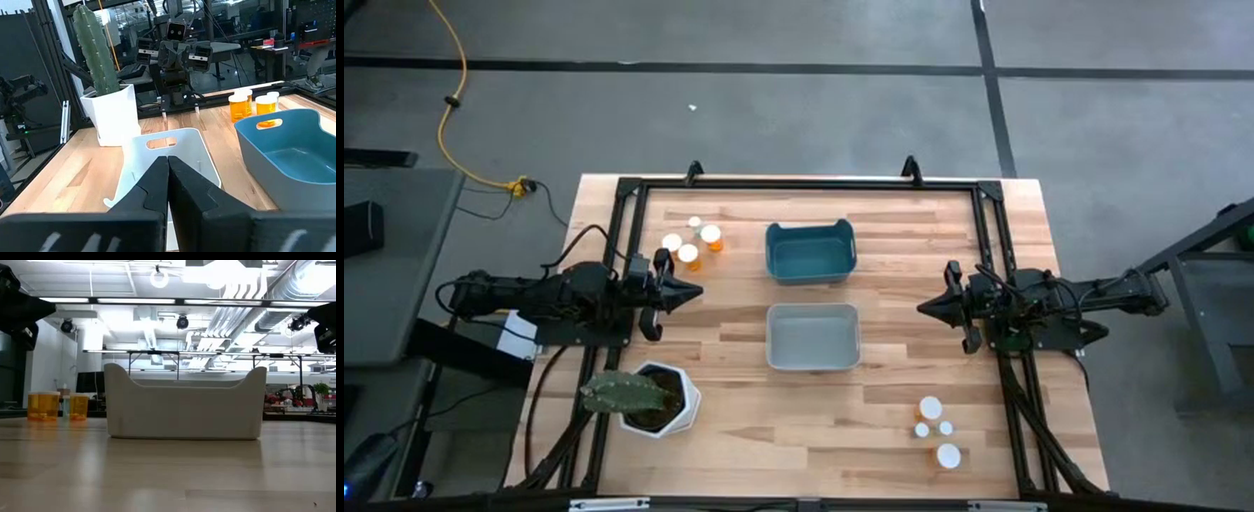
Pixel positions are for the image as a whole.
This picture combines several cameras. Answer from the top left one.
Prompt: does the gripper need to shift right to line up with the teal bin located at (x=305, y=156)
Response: yes

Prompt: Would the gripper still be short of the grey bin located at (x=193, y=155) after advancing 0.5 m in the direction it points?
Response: no

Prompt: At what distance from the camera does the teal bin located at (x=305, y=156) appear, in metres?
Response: 0.394

